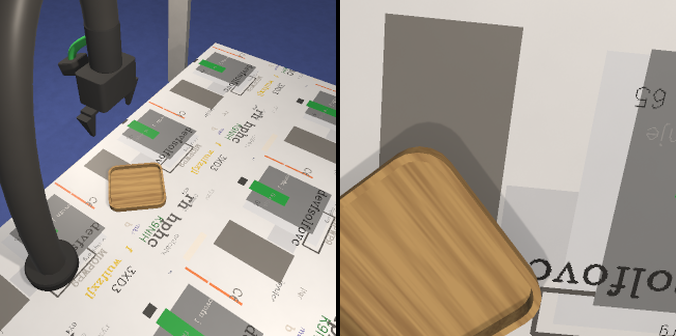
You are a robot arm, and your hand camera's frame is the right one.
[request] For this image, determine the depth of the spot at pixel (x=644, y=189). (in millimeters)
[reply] 246 mm
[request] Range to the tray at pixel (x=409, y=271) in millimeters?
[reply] 243 mm
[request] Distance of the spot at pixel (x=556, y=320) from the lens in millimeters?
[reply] 264 mm
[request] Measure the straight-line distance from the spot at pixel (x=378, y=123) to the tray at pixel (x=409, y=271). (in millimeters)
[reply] 83 mm
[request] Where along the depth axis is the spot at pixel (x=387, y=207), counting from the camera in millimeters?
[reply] 232 mm
